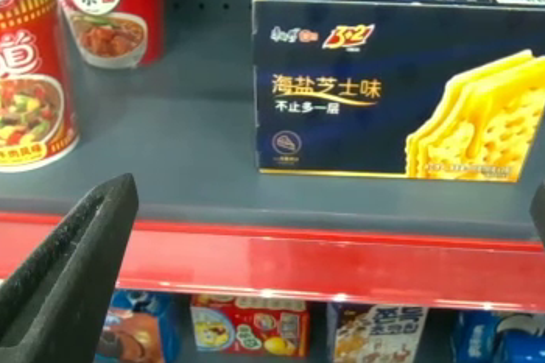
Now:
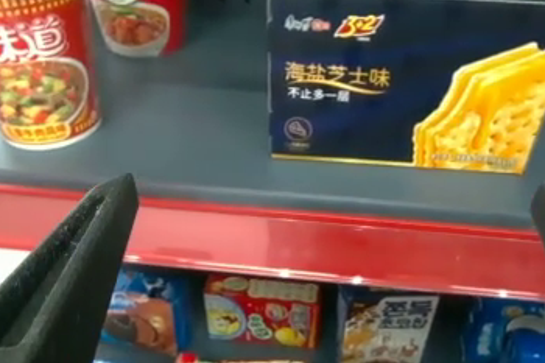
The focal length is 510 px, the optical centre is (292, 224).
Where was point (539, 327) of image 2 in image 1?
[530, 328]
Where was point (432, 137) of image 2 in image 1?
[425, 148]
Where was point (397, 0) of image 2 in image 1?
[388, 9]
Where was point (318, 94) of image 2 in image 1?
[307, 106]
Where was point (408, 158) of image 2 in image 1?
[401, 169]
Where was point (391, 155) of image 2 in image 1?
[383, 166]
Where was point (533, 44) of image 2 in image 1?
[527, 51]
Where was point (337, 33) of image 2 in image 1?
[325, 44]
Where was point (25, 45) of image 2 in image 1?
out of view
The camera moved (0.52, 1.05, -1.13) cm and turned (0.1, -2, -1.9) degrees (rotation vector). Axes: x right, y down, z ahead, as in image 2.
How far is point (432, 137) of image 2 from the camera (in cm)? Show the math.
Same point in image 1: (425, 148)
Lens distortion: small
Corrected for the turn = (425, 148) rotated by (-0.1, 2, 1.9) degrees = (447, 153)
Disparity in y = 153 - 137 = 16 px
Pixels from centre = 153 - 224 = -71 px
Depth = (focal length * move down - pixels from centre * move ahead) / disparity = (510 * 1.05 - (-71) * (-1.13)) / 16 = (535.5 - 80.23) / 16 = 455.27 / 16 = 28.5 cm
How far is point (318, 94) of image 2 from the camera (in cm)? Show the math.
Same point in image 1: (307, 106)
Lens distortion: small
Corrected for the turn = (307, 106) rotated by (-0.1, 2, 1.9) degrees = (329, 108)
Disparity in y = 108 - 94 = 14 px
Pixels from centre = 108 - 224 = -116 px
Depth = (focal length * move down - pixels from centre * move ahead) / disparity = (510 * 1.05 - (-116) * (-1.13)) / 14 = (535.5 - 131.08) / 14 = 404.42 / 14 = 28.9 cm
